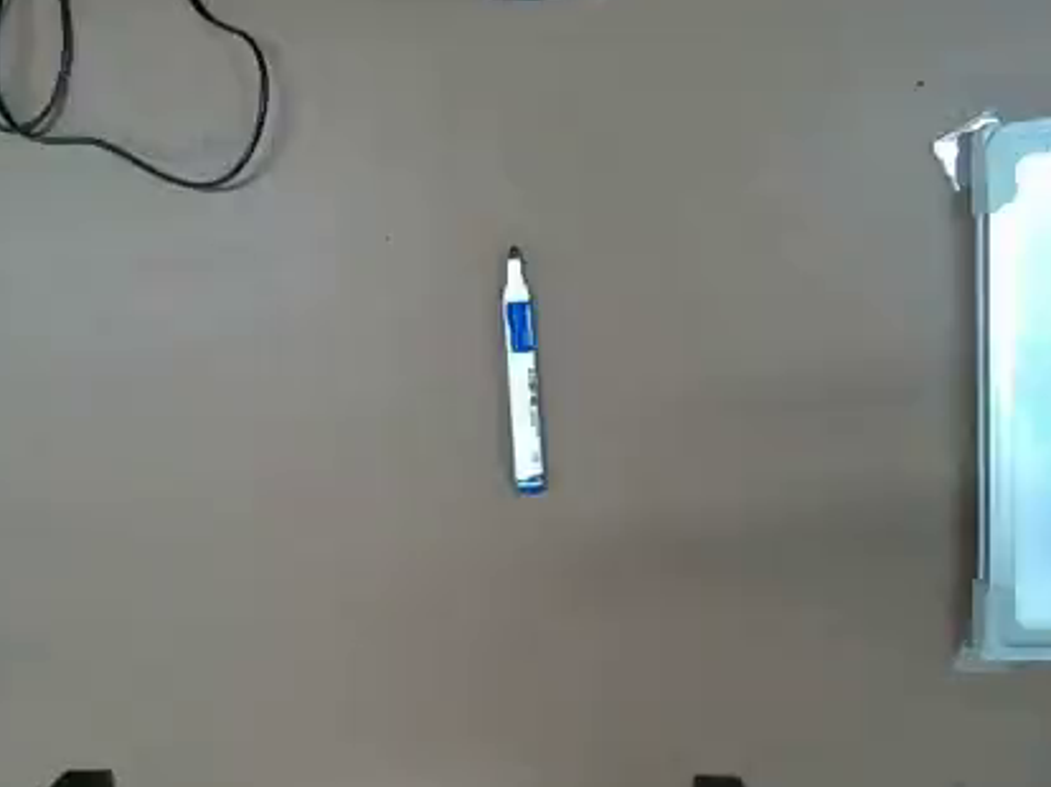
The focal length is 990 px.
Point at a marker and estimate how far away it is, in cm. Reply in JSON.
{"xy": [516, 293], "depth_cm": 54.1}
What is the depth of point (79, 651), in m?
0.595
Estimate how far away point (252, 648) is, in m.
0.589
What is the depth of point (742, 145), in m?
0.533
